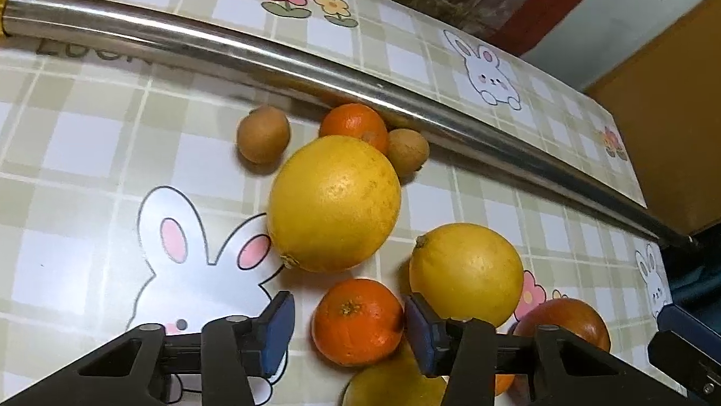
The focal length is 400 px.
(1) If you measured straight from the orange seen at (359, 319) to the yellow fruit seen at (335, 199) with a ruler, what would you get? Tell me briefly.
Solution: Around 5 centimeters.
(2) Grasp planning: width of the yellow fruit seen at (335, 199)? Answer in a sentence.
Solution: I'd put it at 5 centimeters.
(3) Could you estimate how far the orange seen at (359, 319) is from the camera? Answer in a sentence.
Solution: That's 15 centimeters.
